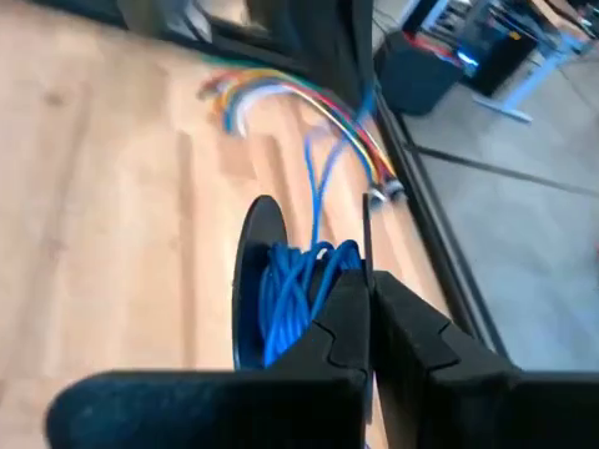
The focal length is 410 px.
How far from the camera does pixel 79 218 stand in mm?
364

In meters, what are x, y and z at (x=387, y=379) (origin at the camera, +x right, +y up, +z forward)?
(0.018, -0.032, 0.081)

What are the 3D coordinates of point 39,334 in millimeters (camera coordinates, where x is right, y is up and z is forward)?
(-186, -80, 302)

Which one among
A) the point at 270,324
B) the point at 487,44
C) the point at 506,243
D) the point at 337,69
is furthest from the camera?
the point at 487,44

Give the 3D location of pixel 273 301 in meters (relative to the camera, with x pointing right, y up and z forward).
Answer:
(-0.008, -0.024, 0.129)

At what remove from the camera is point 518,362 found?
5.300 ft

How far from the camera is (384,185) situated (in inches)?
21.93

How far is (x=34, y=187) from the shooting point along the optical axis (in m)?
0.364

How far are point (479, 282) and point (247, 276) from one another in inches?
74.79

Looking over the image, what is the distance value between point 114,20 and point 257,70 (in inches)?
7.44

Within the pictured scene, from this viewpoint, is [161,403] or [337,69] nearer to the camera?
[161,403]

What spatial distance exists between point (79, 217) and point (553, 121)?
161.81 inches

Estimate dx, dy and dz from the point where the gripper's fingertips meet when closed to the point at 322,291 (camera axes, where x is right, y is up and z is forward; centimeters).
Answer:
(-1.2, -0.3, 1.4)

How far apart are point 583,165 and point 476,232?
1982 mm

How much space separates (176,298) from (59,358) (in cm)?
9.3

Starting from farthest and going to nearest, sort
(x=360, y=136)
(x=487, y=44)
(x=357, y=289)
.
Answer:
(x=487, y=44) → (x=360, y=136) → (x=357, y=289)

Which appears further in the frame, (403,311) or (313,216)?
(313,216)

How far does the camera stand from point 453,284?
1.604ft

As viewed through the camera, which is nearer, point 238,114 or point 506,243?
point 238,114

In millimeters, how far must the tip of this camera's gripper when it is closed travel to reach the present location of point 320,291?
19

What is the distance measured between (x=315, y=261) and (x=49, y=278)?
0.924 feet

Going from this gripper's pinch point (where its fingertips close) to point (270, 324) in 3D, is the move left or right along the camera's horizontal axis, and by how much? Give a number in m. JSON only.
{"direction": "left", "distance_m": 0.028}

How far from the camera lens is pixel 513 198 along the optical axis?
2.384 m

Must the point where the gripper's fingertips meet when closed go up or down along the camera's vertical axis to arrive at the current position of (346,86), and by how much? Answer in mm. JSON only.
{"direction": "up", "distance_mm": 97}

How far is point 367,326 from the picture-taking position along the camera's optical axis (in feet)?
0.234

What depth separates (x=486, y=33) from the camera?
301.4 cm

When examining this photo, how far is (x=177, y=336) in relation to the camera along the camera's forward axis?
13.40 inches
